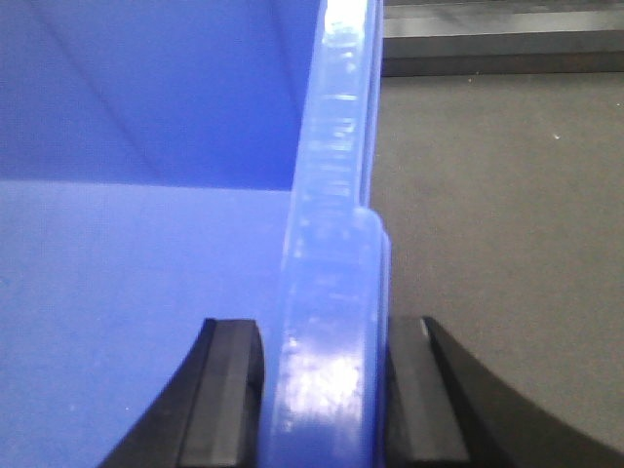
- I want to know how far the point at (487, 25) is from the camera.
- Its depth is about 90.4 cm.
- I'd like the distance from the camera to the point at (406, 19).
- Estimated at 95.9 cm.
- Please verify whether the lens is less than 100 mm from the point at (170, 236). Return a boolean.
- False
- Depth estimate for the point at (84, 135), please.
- I'd say 28.8 cm.
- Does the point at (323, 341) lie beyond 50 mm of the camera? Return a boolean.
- True
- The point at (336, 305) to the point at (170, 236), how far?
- About 23.3 cm apart.
